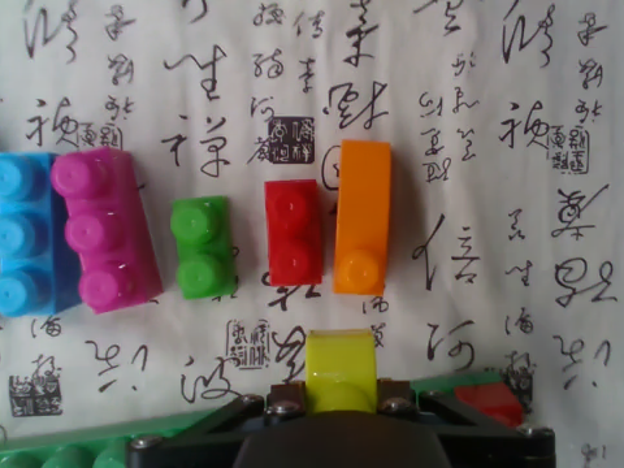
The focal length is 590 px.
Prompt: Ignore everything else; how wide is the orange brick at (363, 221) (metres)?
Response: 0.030 m

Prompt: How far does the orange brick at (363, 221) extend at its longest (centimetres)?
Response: 9.4 cm

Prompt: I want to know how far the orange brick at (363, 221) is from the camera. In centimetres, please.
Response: 34.4 cm

